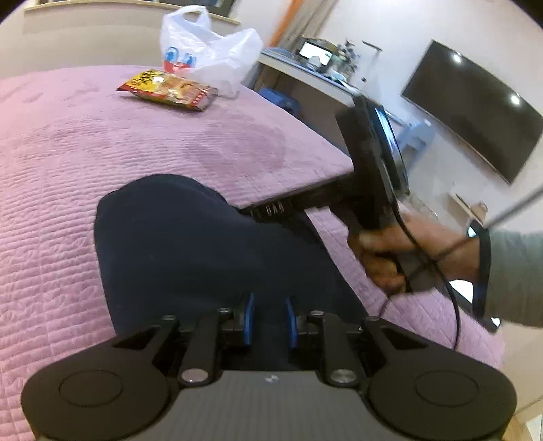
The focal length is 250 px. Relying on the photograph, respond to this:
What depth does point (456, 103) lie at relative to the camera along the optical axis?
1134mm

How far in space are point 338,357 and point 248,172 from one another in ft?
1.303

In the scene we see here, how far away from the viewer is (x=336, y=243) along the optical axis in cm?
37.5

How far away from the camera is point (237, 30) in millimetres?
1482

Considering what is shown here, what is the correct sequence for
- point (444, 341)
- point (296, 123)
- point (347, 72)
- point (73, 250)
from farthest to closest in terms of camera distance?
point (347, 72), point (296, 123), point (444, 341), point (73, 250)

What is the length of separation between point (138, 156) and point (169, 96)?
28.8cm

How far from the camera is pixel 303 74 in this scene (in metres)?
1.403

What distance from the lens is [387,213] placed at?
212mm

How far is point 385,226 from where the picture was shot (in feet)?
0.719

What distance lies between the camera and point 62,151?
0.285 metres

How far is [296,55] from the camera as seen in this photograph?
5.629 feet

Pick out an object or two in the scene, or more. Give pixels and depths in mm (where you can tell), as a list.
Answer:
- pink quilted bed (68, 142): 304 mm
- white plastic bag (203, 54): 737 mm
- desk (315, 78): 1354 mm
- dark navy garment (190, 237)

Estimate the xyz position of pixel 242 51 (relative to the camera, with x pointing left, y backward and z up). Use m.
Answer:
(0.109, -0.731, 0.682)

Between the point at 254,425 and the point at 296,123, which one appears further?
the point at 296,123

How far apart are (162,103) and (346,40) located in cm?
187.0

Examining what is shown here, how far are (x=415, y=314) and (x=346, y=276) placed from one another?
0.128m

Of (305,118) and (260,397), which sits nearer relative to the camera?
(260,397)

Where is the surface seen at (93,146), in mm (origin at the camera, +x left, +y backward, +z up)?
(296, -322, 153)
